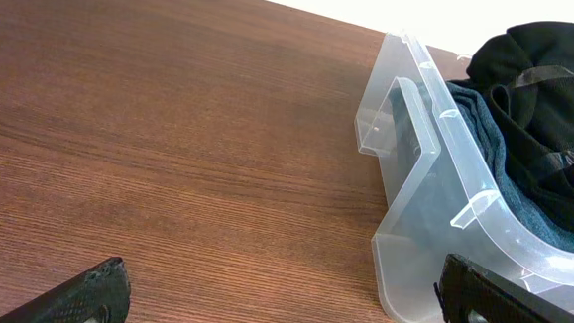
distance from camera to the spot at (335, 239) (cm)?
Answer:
26.4
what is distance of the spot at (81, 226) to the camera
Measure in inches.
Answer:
8.8
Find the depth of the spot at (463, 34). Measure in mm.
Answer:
577
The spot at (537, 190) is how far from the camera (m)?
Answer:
0.214
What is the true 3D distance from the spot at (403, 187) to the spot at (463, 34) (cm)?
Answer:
50.0
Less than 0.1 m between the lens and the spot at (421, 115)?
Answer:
no
